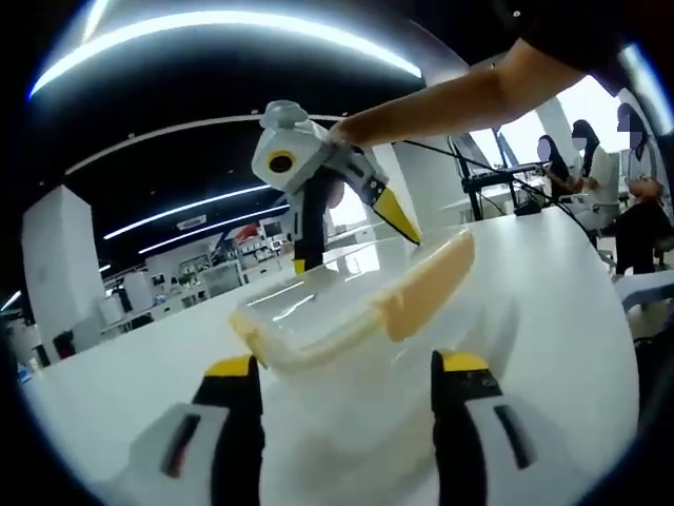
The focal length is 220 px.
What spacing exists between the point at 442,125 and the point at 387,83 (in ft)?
12.060

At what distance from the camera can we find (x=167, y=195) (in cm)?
323.7

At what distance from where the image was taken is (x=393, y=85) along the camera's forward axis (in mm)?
2886

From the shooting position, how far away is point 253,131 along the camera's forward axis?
2.943 meters

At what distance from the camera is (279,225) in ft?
18.455

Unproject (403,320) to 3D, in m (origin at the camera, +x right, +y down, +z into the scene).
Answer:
(0.030, 0.033, 0.101)

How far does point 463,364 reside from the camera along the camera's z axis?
0.078 meters

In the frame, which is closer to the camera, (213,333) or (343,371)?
(343,371)

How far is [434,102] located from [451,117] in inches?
1.12

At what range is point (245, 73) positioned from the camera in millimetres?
1727

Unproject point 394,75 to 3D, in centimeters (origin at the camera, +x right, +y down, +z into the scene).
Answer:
(81.6, -274.9, 259.2)

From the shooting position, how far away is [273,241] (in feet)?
17.820

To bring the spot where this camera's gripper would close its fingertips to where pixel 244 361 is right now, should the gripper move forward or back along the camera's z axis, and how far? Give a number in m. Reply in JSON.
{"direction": "back", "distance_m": 0.032}

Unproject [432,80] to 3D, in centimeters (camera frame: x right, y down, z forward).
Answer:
(31.5, -59.7, 55.8)

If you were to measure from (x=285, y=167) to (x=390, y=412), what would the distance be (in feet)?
0.767

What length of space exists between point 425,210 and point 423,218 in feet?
0.702

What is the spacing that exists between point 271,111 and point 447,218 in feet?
16.435

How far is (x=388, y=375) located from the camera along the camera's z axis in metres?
0.148

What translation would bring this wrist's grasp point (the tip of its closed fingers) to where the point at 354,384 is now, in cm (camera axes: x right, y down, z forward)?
(1.2, 5.2, 2.6)

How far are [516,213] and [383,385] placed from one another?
0.663 m

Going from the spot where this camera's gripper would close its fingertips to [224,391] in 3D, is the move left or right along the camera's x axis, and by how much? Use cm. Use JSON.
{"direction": "left", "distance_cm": 4.4}

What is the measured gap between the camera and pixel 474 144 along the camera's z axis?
840 millimetres

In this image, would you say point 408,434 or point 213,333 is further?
point 213,333

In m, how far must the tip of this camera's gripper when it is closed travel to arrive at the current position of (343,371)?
0.070

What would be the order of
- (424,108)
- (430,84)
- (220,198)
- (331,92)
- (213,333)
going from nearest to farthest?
(424,108), (213,333), (430,84), (331,92), (220,198)

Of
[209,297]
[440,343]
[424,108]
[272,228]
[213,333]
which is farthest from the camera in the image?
[272,228]

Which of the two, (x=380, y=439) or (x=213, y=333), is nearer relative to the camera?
(x=380, y=439)
